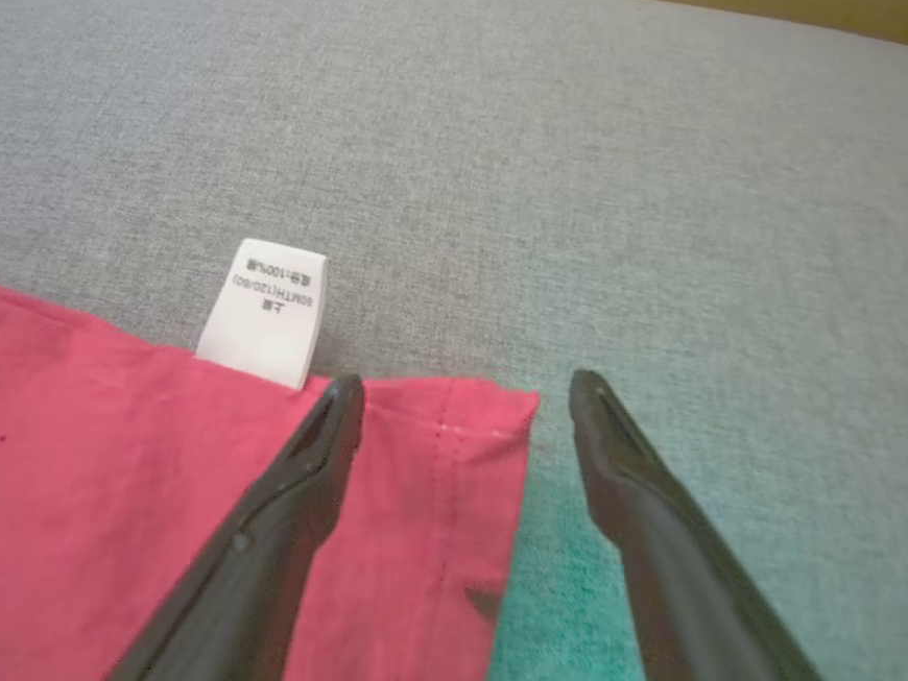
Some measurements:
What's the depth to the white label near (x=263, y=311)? ~12.3cm
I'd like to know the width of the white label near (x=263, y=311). ~2.6cm
